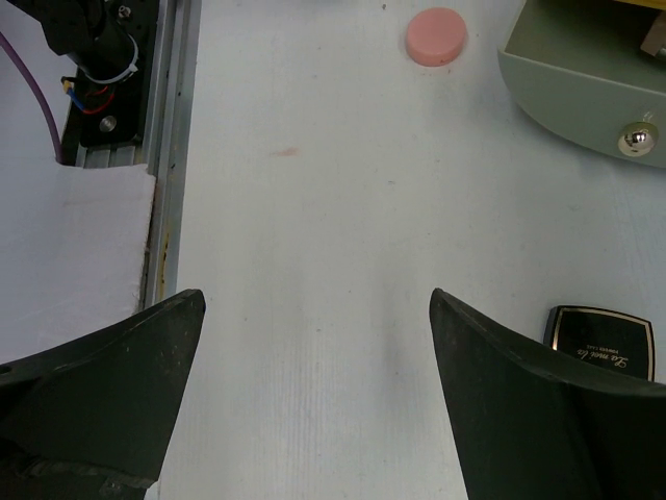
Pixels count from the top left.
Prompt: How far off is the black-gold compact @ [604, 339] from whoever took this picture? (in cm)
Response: 28.4 centimeters.

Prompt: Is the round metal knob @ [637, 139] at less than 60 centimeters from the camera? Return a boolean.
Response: True

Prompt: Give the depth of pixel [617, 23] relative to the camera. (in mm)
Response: 322 millimeters.

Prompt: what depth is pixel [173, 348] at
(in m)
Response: 0.124 meters.

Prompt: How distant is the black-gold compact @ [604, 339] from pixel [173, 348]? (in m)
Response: 0.290 meters.

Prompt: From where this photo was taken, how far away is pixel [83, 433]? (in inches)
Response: 3.1 inches.

